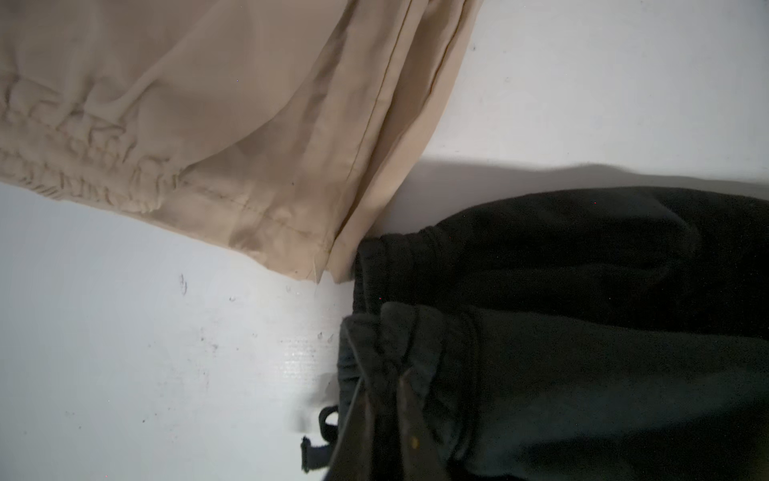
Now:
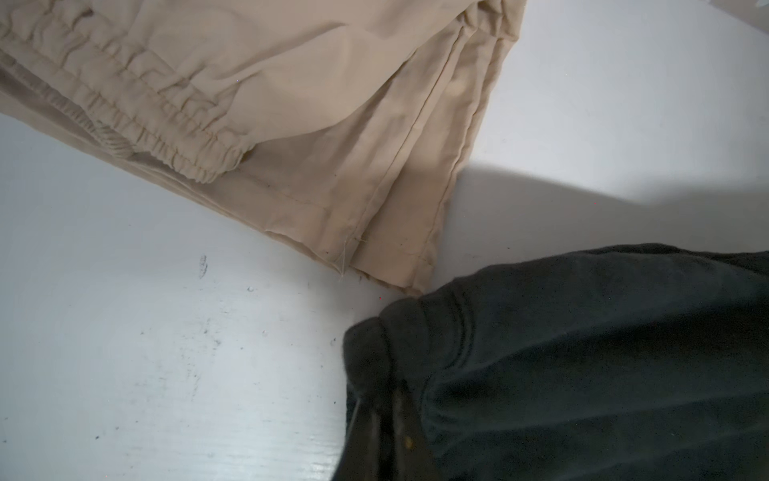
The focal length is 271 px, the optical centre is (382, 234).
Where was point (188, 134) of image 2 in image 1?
[109, 169]
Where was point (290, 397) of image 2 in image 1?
[289, 382]
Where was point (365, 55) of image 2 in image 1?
[287, 21]
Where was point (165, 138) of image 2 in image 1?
[88, 179]
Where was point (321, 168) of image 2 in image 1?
[273, 169]
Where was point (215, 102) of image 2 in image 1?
[123, 127]
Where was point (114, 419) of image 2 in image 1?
[151, 408]
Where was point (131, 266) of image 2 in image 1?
[118, 292]
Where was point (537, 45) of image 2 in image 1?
out of view
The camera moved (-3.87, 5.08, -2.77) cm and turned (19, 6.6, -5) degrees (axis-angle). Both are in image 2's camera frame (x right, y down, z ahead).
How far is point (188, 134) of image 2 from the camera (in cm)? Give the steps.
In image 1: (109, 169)
Lens distortion: small
With the camera's turn undone = (109, 169) rotated by (-19, -6.6, 5) degrees = (55, 231)
Shift in x = 55 - 188 = -133 px
Pixels from centre = 55 - 382 = -327 px
Depth = (focal length * move right - pixels from centre * move ahead) / shift = (271 * (-3.87) - (-327) * (-2.77)) / (-133) = (-1048.77 - 905.79) / (-133) = -1954.56 / (-133) = 14.7 cm
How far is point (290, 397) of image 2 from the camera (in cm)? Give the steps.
In image 1: (289, 382)
Lens distortion: small, but non-square pixels can throw off triangulation
Estimated depth: about 16.8 cm
